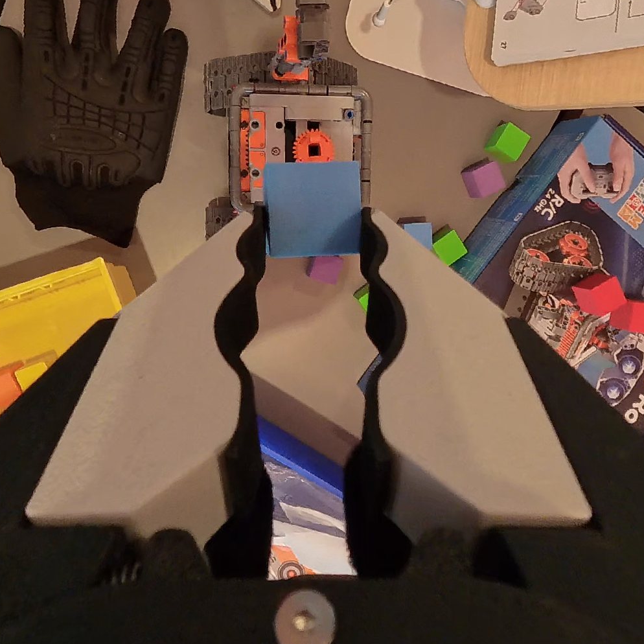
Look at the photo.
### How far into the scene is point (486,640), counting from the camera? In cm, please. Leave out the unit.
5.3

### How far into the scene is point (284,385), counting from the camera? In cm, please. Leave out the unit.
49.7

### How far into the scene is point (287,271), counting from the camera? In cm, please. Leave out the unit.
47.4

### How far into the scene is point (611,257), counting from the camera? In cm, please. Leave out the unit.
45.7

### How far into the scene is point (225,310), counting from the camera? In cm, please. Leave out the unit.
9.7

